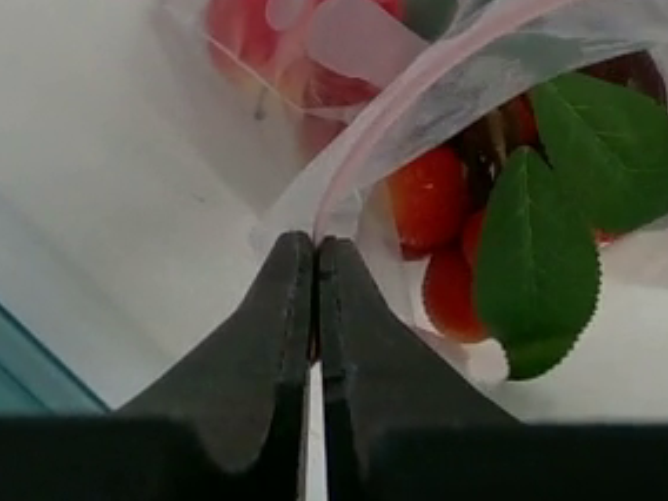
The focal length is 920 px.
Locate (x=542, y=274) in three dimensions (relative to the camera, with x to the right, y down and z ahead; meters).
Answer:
(0.064, 0.007, 0.285)

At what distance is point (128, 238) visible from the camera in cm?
39.9

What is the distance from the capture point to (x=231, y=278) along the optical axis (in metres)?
0.41

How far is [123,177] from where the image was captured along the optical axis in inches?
15.75

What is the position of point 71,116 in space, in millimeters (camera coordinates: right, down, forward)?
(-115, -59, 397)

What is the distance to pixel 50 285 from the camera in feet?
1.28

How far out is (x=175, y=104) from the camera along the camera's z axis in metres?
0.41

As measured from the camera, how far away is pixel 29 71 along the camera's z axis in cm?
39.4

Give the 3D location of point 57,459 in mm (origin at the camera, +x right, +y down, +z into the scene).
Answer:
(-10, 7, 34)

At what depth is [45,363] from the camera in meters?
0.31

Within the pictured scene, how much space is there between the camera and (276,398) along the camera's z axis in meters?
0.09

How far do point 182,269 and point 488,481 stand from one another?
37.6 cm

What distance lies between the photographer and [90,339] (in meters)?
0.39

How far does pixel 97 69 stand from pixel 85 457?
0.39 metres
